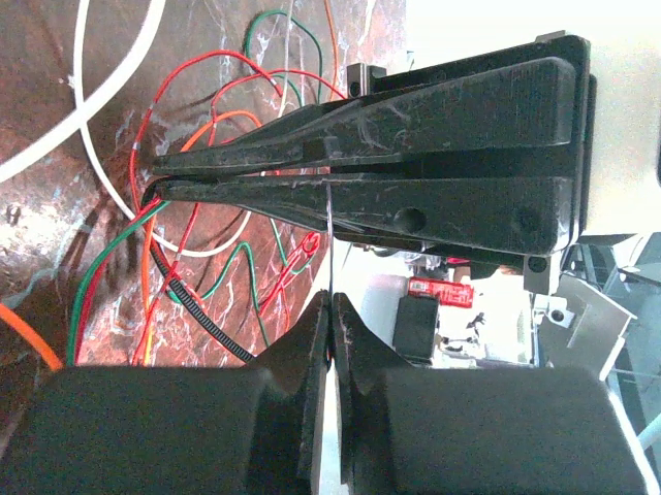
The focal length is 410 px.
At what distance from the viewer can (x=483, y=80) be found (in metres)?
0.11

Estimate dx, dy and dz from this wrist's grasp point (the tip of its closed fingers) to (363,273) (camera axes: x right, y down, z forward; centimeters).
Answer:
(4.3, 1.1, 32.1)

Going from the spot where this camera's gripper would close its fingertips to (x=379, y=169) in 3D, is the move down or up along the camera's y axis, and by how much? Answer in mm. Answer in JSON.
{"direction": "up", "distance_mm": 43}

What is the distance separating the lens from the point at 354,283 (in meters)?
0.44

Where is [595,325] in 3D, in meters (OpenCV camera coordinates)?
(0.477, 0.138, 0.724)

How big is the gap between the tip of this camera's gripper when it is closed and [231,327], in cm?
7.6

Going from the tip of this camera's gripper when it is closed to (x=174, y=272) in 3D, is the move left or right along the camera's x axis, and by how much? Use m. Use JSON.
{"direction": "left", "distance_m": 0.051}

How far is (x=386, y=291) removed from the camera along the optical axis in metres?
0.65

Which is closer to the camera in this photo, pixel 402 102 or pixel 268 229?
pixel 402 102

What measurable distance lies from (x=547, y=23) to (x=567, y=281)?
0.52m

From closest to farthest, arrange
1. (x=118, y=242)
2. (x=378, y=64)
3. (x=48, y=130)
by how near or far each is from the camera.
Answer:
(x=48, y=130) < (x=118, y=242) < (x=378, y=64)

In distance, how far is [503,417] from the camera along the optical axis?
32 mm

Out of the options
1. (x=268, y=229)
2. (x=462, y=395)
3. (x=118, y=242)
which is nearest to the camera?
(x=462, y=395)

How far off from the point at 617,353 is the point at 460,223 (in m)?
0.69

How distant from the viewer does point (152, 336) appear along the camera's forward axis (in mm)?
149

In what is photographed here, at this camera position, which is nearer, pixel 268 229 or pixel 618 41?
pixel 618 41

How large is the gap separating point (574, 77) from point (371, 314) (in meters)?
0.46

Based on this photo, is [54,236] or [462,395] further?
[54,236]

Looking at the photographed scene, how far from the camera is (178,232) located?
0.16m

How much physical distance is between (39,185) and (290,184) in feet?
0.22

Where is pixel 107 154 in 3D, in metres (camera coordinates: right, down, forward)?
(-0.069, -0.029, 0.124)

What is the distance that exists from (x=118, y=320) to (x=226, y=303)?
0.07 m

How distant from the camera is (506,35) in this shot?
59.9 cm

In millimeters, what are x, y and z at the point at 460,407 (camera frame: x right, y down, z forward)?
(10, 13, 32)

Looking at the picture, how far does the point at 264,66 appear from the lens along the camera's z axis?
0.21 m

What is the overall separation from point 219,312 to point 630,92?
17.6 centimetres

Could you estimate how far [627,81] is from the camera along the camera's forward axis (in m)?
0.11
